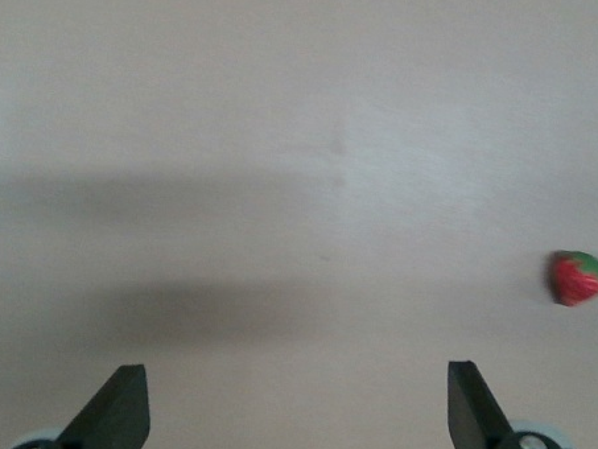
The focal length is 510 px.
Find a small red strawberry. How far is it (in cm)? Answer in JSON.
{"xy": [580, 275], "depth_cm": 32.6}
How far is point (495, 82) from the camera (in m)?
0.34
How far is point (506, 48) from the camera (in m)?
0.34
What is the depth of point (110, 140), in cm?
31.0
